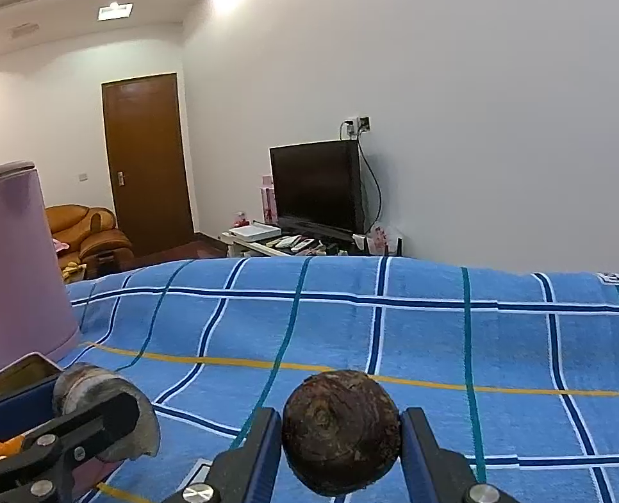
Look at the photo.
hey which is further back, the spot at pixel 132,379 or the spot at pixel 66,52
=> The spot at pixel 66,52
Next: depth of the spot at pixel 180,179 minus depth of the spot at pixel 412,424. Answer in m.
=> 4.27m
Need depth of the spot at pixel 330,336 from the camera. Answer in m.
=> 0.33m
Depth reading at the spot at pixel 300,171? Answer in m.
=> 2.12m
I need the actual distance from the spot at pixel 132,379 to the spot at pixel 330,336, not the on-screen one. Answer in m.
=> 0.18m
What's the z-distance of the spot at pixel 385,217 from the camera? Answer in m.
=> 1.84m
